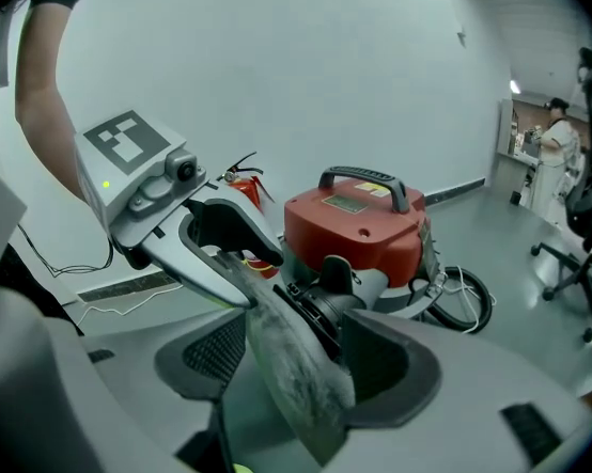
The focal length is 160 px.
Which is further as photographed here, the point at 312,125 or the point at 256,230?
the point at 312,125

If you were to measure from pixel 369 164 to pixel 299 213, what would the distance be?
645 millimetres

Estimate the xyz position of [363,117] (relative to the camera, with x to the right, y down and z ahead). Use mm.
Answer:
(284, -484, 543)

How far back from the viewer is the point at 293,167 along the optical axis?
0.586 meters

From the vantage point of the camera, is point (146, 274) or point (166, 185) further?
point (146, 274)

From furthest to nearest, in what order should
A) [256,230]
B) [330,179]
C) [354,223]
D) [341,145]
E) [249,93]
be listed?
[341,145] → [249,93] → [330,179] → [354,223] → [256,230]

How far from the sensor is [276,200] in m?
0.638

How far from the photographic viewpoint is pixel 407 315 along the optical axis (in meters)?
0.185

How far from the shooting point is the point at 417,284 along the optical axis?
0.601ft

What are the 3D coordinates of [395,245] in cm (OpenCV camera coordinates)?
(10.9, 1.0, 16.0)

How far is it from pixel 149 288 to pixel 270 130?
39.28 inches

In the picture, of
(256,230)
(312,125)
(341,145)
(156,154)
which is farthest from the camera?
(341,145)

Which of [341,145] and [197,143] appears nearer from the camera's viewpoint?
[197,143]

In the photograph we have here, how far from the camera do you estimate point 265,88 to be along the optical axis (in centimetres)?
40.6

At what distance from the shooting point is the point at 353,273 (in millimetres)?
166

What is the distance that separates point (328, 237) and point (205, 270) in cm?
12.2

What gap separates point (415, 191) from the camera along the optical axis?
254mm

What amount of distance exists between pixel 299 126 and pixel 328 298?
579mm

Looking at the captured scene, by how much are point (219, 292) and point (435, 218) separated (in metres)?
1.219

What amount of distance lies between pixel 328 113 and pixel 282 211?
43.1 cm

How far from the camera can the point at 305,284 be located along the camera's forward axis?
23.4 cm

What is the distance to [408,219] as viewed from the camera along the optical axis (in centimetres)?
17.5

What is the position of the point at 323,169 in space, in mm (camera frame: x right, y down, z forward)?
(113, -275, 624)
